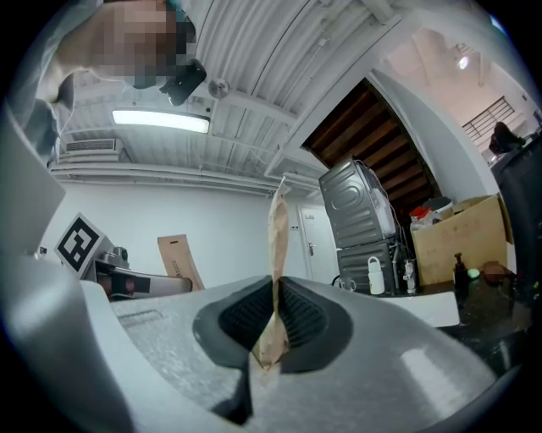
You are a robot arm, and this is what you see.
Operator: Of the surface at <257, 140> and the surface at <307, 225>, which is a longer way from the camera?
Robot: In this photo, of the surface at <257, 140> and the surface at <307, 225>, the more distant one is the surface at <307, 225>.
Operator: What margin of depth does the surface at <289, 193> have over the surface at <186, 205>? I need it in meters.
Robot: Subtracting the depth of the surface at <186, 205> from that of the surface at <289, 193> gives 1.23 m.
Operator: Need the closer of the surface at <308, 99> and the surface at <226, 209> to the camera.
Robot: When the surface at <308, 99> and the surface at <226, 209> are compared by distance to the camera, the closer is the surface at <308, 99>.
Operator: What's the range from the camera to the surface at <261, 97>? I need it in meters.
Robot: The estimated depth of the surface at <261, 97> from the camera is 1.26 m.
